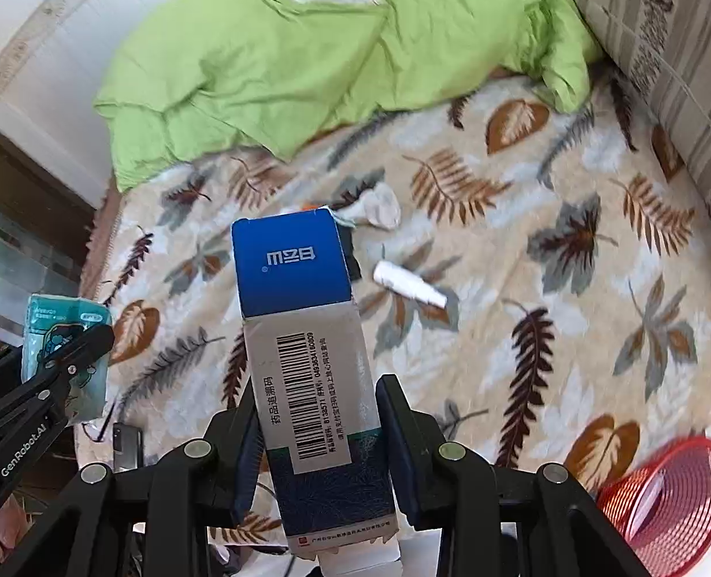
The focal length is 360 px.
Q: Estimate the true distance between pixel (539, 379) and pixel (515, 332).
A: approx. 0.066 metres
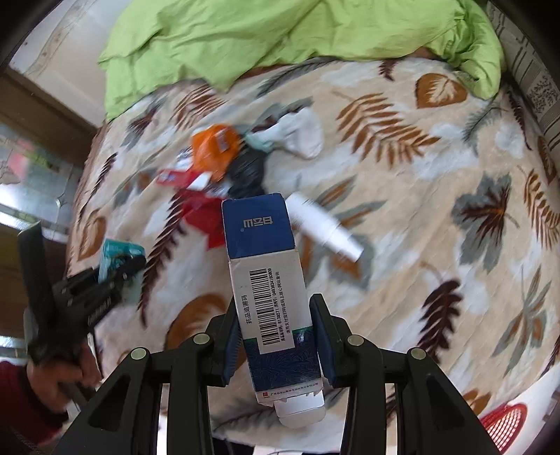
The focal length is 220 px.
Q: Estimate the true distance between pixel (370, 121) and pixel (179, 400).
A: approx. 0.342 metres
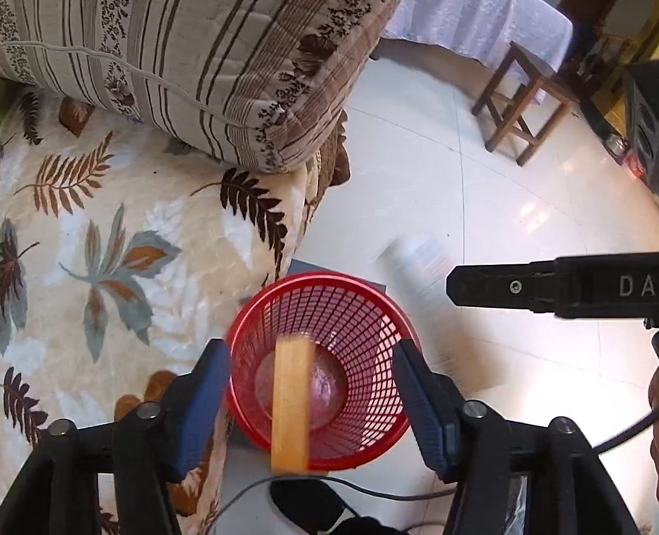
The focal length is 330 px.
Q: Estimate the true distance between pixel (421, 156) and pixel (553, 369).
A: approx. 0.927 metres
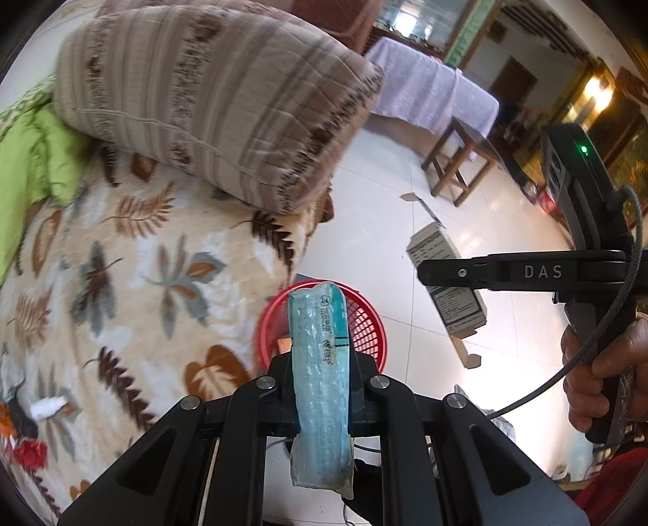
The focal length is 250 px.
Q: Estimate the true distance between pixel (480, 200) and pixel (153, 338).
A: approx. 2.224 metres
